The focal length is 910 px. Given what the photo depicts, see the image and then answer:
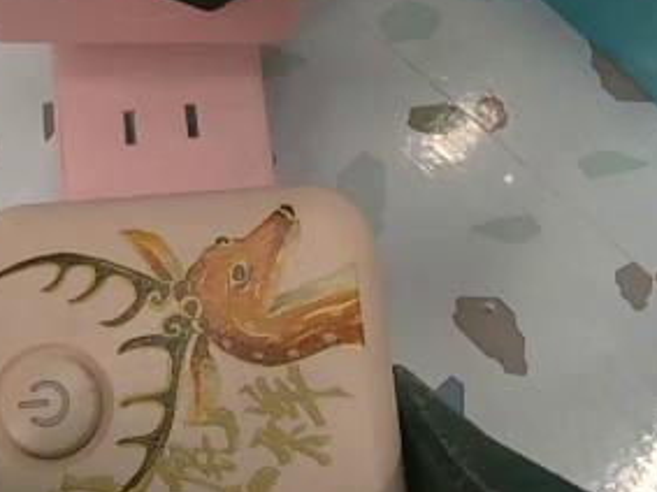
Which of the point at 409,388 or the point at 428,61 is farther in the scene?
the point at 428,61

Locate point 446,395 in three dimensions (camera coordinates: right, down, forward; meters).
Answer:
(0.025, 0.032, 0.200)

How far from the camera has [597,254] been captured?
211 millimetres

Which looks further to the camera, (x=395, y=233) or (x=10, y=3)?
(x=395, y=233)

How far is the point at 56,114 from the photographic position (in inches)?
7.07

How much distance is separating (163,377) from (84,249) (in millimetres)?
20

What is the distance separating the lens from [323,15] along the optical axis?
22.5 cm

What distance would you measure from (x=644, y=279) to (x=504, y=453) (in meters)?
0.117

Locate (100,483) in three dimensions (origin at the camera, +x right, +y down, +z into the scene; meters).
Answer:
(-0.027, 0.029, 0.107)

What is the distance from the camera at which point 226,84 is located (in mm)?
182

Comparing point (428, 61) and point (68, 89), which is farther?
point (428, 61)

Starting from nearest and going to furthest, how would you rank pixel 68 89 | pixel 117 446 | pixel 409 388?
1. pixel 117 446
2. pixel 409 388
3. pixel 68 89

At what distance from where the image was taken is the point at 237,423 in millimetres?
111

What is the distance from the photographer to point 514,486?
0.095m

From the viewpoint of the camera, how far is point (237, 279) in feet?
0.379

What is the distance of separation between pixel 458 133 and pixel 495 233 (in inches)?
1.01

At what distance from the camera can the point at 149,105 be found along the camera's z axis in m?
0.180

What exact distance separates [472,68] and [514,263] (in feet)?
0.162

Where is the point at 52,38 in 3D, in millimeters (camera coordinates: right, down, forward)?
(-48, -36, 151)

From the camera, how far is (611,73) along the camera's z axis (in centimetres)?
22.4

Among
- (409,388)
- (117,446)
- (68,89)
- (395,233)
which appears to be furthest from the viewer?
(395,233)

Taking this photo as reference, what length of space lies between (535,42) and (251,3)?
0.320ft

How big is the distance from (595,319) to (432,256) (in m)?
0.038
